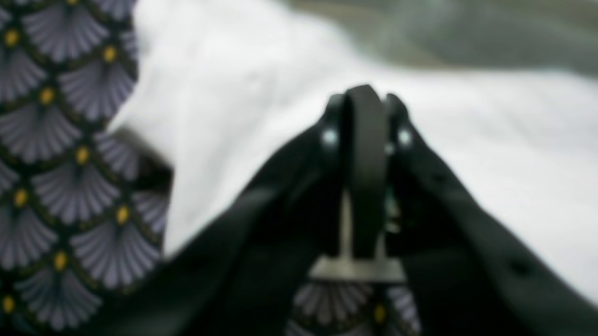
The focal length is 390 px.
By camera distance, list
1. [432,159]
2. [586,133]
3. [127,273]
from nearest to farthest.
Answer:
1. [432,159]
2. [586,133]
3. [127,273]

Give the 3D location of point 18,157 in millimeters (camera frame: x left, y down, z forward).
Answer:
(105, -4, 165)

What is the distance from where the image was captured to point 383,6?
14.0 cm

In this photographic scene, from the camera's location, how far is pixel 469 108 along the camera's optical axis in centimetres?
13.7

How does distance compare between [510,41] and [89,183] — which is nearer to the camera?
[510,41]

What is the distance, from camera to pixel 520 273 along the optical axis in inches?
2.35

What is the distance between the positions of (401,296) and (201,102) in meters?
0.102

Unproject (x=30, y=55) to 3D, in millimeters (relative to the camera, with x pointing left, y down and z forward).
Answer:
(102, -44, 164)

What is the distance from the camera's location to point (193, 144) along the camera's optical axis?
14.9cm

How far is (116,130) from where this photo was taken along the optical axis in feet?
0.487

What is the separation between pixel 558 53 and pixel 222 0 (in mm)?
128

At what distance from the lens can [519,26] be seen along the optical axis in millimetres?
133

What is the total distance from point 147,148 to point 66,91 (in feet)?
0.135

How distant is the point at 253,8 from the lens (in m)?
0.148

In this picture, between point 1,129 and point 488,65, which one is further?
point 1,129

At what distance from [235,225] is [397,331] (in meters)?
0.095

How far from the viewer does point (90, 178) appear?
0.160 meters

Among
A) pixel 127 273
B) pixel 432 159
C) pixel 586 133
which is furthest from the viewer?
pixel 127 273

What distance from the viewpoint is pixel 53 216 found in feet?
0.531

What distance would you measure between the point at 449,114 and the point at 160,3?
0.116 m

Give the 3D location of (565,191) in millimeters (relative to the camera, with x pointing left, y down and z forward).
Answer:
(-98, 9, 132)

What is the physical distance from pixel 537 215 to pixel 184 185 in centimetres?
13.0

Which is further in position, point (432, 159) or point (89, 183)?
point (89, 183)
